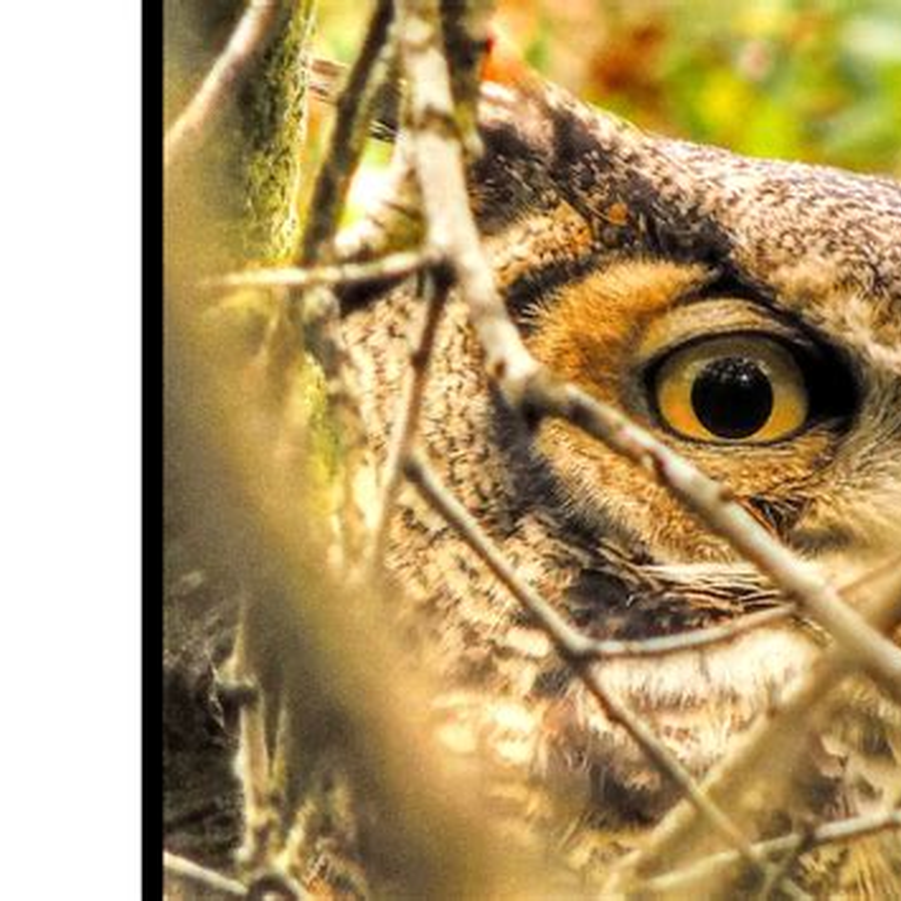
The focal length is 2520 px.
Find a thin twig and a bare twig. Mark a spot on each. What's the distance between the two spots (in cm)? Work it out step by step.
Thin twig: pixel (407, 420), depth ≈ 34.1 cm
Bare twig: pixel (881, 615), depth ≈ 33.1 cm
Offset across the image ≈ 6.8 cm
Depth offset = 34.1 - 33.1 = 1.0 cm
Total distance = sqrt(offset across the image^2 + depth offset^2) = sqrt(6.8^2 + 1.0^2) = 6.9 cm
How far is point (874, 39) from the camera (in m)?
0.34
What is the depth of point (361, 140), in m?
0.34
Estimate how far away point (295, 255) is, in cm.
34.2
